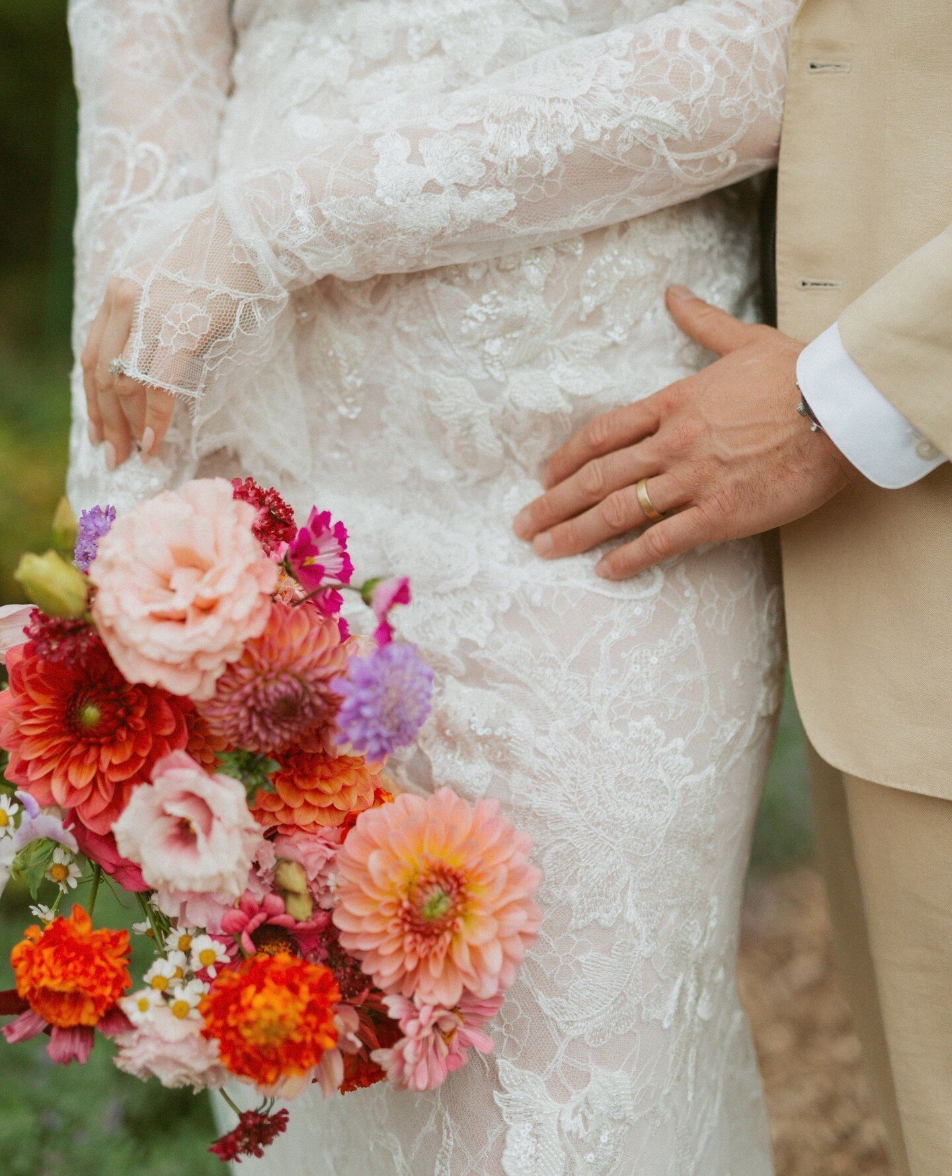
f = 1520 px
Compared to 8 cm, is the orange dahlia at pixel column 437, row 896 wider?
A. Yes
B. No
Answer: A
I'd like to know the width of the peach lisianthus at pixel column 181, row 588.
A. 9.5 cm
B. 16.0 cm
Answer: A
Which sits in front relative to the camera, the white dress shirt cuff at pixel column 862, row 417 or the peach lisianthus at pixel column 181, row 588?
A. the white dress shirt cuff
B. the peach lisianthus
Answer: B
